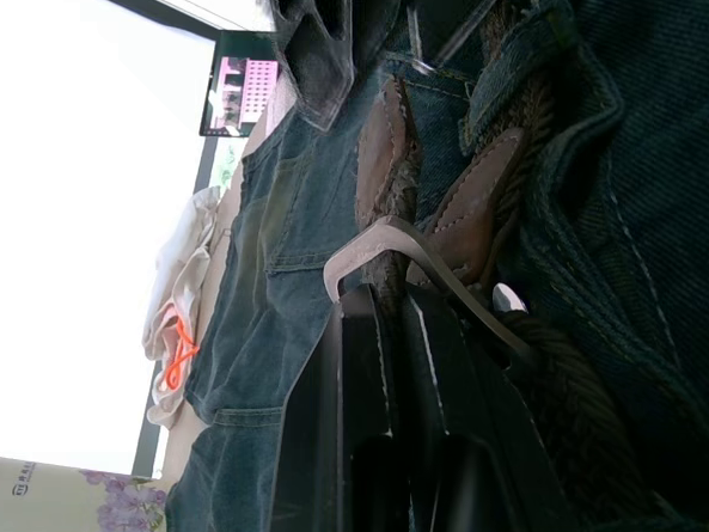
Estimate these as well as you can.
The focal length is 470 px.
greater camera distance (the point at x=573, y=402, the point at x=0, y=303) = the point at x=0, y=303
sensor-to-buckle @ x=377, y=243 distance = 0.095 meters
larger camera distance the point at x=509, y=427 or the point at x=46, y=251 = the point at x=46, y=251
